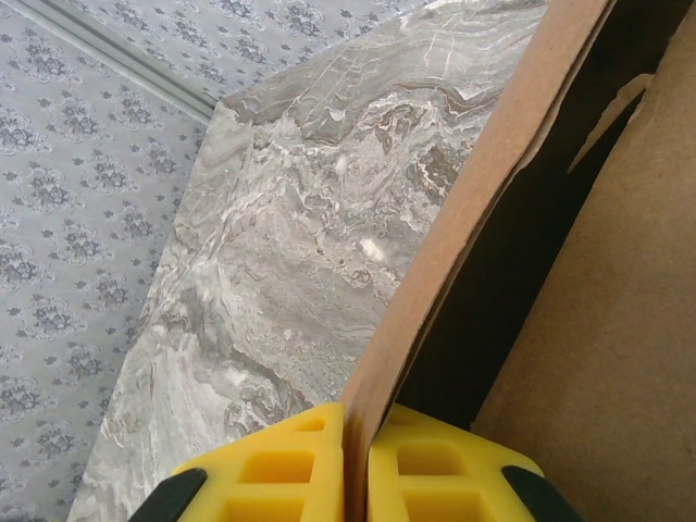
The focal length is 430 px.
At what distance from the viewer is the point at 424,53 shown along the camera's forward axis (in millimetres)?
388

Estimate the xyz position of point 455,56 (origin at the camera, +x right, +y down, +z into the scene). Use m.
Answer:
(0.090, -0.176, 0.360)

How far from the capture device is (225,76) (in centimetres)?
66.8

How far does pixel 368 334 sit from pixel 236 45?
18.56 inches

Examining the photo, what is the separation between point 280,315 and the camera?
1.338ft

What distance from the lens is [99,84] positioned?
642 mm

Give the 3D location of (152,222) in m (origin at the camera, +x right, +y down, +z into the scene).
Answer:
(-0.329, -0.065, 0.707)

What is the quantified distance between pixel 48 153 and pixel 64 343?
0.907ft

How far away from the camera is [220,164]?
61.9 cm

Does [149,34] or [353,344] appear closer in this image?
[353,344]

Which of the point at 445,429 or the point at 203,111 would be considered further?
the point at 203,111

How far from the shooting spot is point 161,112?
0.71 metres

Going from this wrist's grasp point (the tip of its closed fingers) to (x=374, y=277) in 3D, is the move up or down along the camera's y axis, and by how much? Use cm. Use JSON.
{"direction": "up", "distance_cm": 2.2}

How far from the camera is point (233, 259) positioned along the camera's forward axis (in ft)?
1.65

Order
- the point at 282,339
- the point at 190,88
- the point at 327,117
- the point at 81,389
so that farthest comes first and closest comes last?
the point at 190,88 → the point at 81,389 → the point at 327,117 → the point at 282,339

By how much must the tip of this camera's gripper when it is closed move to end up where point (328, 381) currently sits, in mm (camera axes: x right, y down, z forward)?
(-17, 60, 245)

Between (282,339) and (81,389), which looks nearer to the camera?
(282,339)

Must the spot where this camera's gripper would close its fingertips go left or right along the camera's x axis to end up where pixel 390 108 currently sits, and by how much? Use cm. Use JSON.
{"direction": "right", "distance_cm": 3.8}

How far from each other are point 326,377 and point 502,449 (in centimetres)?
28.3

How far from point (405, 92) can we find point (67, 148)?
1.700 feet

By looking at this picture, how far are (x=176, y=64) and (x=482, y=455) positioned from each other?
757mm

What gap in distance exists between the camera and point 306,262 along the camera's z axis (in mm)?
407

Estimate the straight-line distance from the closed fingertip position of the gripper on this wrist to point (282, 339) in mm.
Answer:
309

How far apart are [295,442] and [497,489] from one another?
0.109 ft

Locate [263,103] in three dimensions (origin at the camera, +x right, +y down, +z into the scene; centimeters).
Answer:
(-11.9, -21.9, 58.7)

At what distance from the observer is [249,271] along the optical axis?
0.47 meters

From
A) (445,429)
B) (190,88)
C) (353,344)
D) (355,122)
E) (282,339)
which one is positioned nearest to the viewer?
(445,429)
